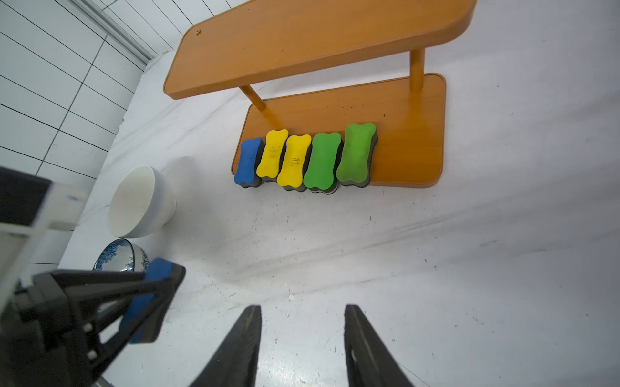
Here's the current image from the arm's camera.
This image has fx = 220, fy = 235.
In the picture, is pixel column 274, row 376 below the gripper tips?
Yes.
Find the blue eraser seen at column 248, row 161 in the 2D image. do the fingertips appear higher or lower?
In the 2D image, the fingertips appear lower than the blue eraser seen at column 248, row 161.
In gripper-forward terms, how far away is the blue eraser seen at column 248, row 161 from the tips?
Estimated 24.5 cm.
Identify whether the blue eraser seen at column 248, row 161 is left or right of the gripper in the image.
Pretty sure it's left.
